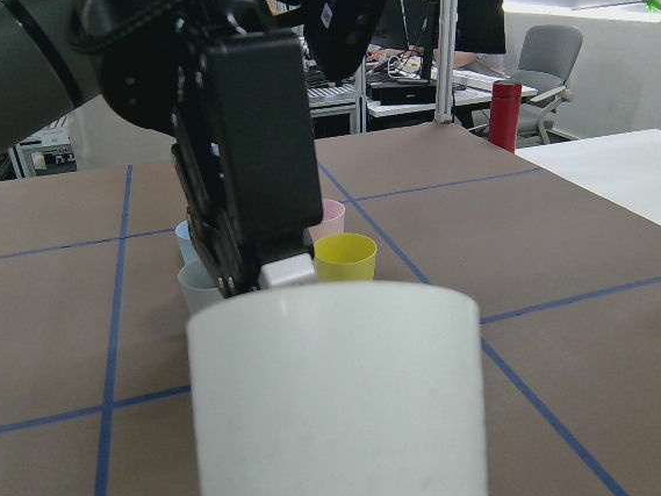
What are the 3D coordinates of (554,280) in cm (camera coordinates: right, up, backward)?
(29.0, -4.2, -70.3)

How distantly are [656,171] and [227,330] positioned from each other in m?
1.426

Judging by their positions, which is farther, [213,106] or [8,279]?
[8,279]

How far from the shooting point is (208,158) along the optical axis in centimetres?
20.6

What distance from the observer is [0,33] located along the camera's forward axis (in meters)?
0.262

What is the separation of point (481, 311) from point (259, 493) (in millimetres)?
555

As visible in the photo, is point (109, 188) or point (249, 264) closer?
point (249, 264)

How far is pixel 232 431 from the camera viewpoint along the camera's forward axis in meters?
0.138

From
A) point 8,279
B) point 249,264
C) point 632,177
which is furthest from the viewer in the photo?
point 632,177

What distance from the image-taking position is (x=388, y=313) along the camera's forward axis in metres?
0.134

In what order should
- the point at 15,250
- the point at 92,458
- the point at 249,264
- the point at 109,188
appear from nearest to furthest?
the point at 249,264 < the point at 92,458 < the point at 15,250 < the point at 109,188

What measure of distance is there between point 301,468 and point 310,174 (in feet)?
0.323

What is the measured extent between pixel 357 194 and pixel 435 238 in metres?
0.220

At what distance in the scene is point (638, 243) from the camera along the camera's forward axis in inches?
30.71

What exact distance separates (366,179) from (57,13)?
2.689ft

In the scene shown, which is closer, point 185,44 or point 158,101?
point 185,44

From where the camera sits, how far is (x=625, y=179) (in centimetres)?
126.2

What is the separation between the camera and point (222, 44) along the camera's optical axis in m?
0.168

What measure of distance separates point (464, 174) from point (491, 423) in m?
0.651

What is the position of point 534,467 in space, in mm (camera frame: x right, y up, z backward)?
(169, -182, -453)

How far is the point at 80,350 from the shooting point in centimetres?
61.9

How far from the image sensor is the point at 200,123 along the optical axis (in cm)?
20.6

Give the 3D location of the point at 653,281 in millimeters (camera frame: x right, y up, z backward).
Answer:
(410, -43, -690)
